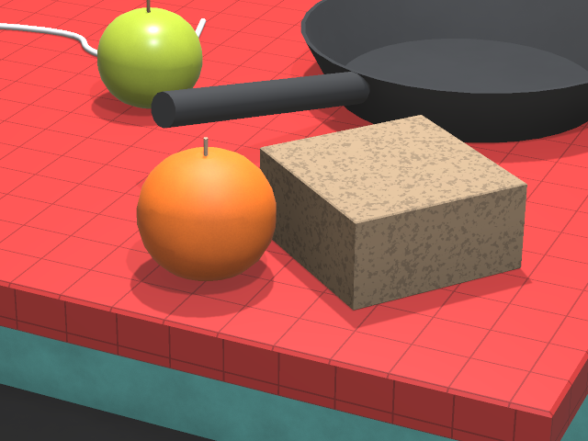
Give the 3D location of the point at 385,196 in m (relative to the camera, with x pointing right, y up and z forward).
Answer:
(0.050, 0.013, 0.975)

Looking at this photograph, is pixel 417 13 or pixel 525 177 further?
pixel 417 13

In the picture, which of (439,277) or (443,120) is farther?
(443,120)

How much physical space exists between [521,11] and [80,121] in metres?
0.355

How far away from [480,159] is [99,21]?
461mm

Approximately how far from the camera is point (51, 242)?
104.1 centimetres

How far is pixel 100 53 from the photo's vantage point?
1.204 meters

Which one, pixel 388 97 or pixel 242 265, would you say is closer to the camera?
pixel 242 265

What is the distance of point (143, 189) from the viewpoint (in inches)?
38.63

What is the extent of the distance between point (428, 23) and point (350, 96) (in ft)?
0.689

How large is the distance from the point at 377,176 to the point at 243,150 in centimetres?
18.5

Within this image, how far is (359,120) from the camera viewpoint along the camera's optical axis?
47.63 inches

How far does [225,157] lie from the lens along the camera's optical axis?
38.51 inches

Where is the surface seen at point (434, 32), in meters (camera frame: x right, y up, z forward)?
(0.106, 0.142, 1.344)

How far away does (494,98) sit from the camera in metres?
1.141

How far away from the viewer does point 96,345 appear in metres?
0.984

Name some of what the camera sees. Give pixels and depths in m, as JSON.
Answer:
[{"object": "box", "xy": [394, 209], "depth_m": 0.960}]

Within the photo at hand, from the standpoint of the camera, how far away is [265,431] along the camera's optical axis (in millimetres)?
2138
